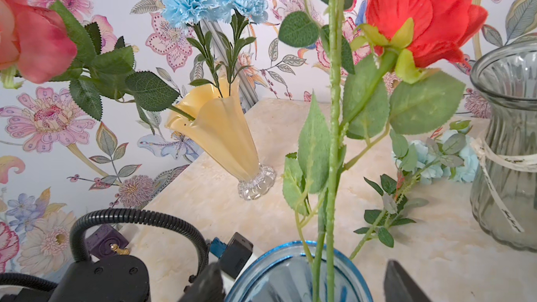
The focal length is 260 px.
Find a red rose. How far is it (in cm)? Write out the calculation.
Pixel: (421, 11)
Edges: (365, 14), (487, 14)
Span in pixels = 487 − 365 = 122 px
Real span ≈ 7.6 cm
Depth = focal length × real span / span in pixels = 260 × 7.6 / 122 = 16.2 cm
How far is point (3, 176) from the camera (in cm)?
56.5
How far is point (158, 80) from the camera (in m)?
0.28
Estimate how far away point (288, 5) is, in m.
0.62
